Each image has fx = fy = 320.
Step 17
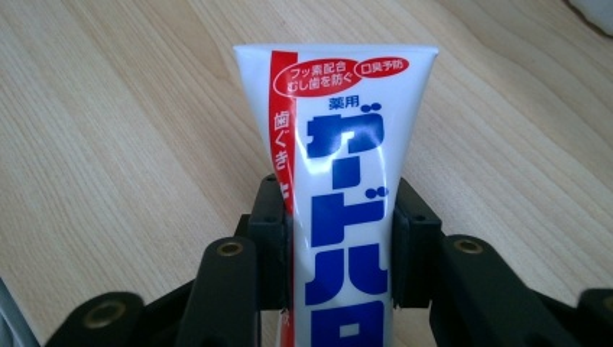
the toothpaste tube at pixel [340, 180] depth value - 76 mm
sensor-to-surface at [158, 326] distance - 60 mm
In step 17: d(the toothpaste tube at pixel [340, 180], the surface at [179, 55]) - 113 mm
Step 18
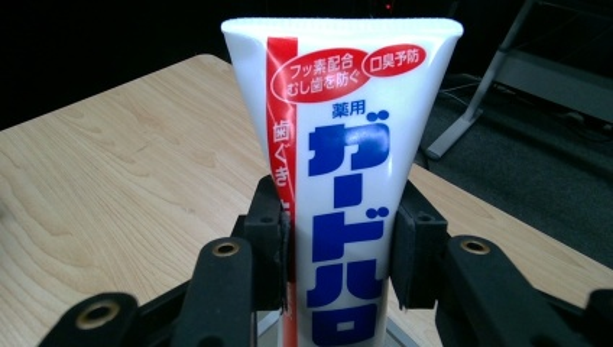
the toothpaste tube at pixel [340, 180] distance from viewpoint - 76 mm
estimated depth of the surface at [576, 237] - 1176 mm
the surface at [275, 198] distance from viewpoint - 82 mm
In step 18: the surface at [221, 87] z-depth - 513 mm
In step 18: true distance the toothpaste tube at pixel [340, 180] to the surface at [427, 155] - 1483 mm
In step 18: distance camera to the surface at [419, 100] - 73 mm
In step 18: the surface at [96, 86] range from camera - 1000 mm
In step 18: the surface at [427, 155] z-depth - 1450 mm
